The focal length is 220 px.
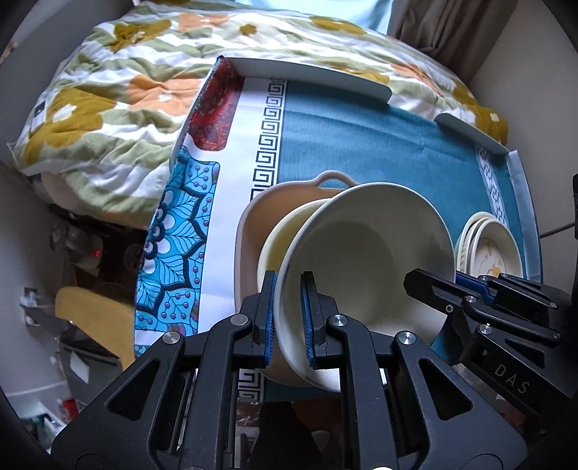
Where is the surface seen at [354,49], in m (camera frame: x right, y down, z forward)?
(0.275, -0.725, 0.697)

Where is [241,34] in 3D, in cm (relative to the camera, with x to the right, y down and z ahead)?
(-18.3, -72.4, 61.8)

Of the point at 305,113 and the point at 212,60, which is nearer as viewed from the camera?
the point at 305,113

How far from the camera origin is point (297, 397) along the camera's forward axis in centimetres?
16.8

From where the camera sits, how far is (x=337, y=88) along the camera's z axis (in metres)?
0.310

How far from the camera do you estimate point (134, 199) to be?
0.401 m

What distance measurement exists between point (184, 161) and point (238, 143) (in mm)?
70

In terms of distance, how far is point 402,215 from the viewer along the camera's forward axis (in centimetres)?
13.0

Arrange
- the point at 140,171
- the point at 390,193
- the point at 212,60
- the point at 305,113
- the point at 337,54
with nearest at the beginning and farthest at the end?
the point at 390,193 → the point at 305,113 → the point at 140,171 → the point at 212,60 → the point at 337,54

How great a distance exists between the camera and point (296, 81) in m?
0.301

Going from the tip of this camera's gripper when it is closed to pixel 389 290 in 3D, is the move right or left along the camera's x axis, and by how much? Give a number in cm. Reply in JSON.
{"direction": "right", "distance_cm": 7.3}

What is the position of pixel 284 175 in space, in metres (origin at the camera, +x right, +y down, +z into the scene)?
(-0.006, -0.052, 0.246)

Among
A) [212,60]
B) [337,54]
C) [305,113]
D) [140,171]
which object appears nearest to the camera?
[305,113]

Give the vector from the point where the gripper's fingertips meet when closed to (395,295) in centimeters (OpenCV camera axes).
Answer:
(7.7, 1.9, 1.3)

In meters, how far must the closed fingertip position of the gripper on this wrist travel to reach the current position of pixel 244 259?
0.037

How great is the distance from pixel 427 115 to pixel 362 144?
0.596 metres

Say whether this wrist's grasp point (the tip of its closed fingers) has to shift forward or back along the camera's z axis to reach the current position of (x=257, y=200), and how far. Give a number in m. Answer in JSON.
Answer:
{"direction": "forward", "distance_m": 0.033}

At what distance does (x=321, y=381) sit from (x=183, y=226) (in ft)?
0.619

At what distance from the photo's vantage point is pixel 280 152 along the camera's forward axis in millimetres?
255

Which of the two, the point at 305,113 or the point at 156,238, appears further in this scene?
the point at 305,113

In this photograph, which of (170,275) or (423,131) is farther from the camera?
(423,131)

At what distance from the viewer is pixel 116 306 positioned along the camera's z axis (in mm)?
448

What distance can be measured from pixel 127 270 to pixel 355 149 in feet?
3.218

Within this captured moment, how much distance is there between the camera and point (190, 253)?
204 mm

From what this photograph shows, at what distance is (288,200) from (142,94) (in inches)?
26.13

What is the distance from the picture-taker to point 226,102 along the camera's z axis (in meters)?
0.270

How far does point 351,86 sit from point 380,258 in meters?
0.292
